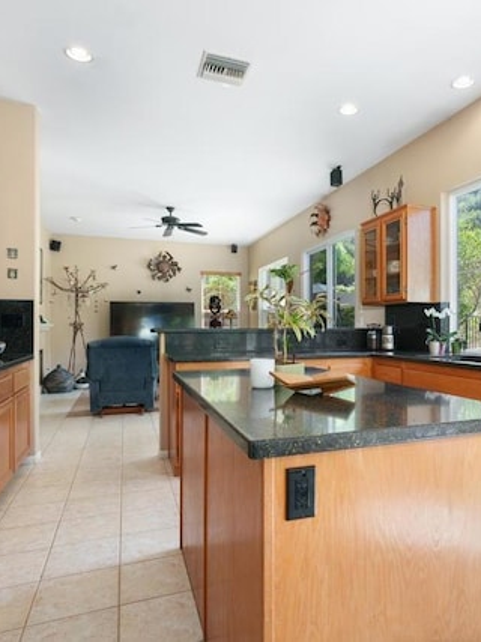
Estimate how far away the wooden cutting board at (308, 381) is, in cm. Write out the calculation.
Opposite edges: (274, 380), (355, 382)
Actual size ≈ 27.9 cm
Size in pixels = √((355 − 274)² + (382 − 380)²) = 81 px
Focal length ≈ 460 px
Distance = focal length × actual size / size in pixels = 460 × 27.9 / 81 = 158.4 cm
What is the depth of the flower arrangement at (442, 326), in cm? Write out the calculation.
Opposite edges: (439, 308), (439, 342)
Actual size ≈ 29.5 cm
Size in pixels = 342 − 308 = 34 px
Distance = focal length × actual size / size in pixels = 460 × 29.5 / 34 = 399.1 cm
